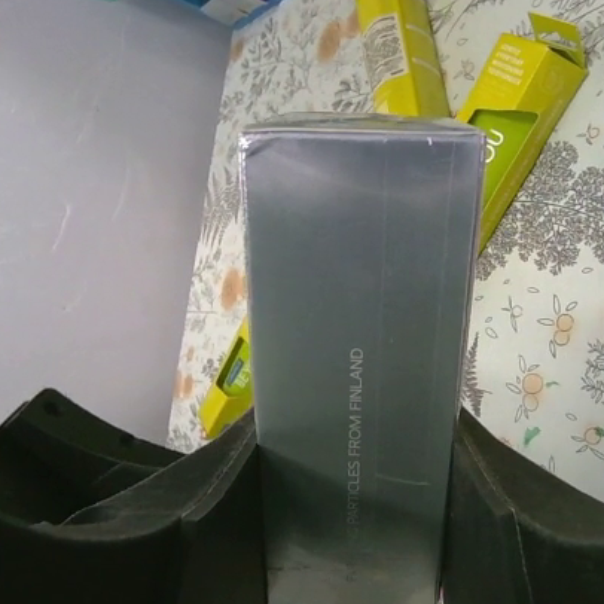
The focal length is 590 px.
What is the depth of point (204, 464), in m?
0.095
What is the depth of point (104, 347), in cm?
71.9
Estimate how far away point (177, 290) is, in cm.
76.3
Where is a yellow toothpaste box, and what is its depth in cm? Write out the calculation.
Location: (402, 64)
Endpoints: (365, 52), (434, 38)
Size in pixels = √((434 - 365)² + (52 - 38)²) = 70 px
Physical size ≈ 4.8 cm
Depth = focal length × physical size / size in pixels = 590 × 4.8 / 70 = 40.5 cm
